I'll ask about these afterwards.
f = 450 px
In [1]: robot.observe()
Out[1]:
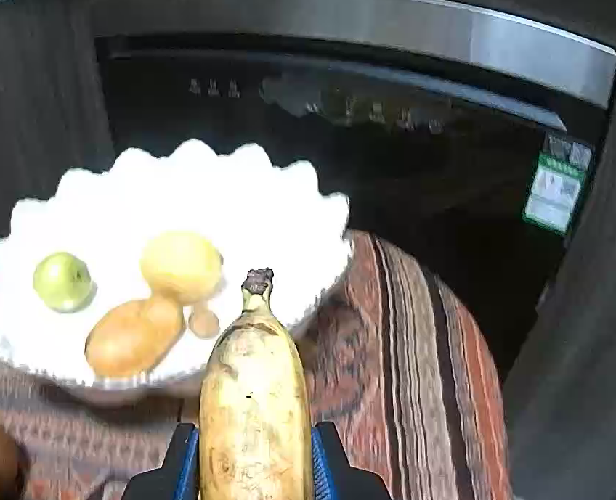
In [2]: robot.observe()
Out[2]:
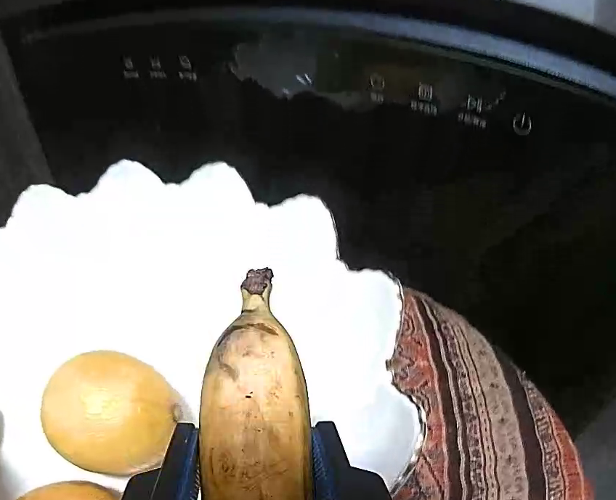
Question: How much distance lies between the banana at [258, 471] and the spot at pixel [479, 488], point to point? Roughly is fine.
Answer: It comes to 138 mm.

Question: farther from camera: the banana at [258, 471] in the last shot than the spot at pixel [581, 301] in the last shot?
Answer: no

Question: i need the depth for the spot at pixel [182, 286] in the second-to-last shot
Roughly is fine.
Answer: That's 308 mm.

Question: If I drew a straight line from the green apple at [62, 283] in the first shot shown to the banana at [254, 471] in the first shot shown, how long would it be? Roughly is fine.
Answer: Best guess: 274 mm.

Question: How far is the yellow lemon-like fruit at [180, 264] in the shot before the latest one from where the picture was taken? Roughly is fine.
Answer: Its depth is about 308 mm.

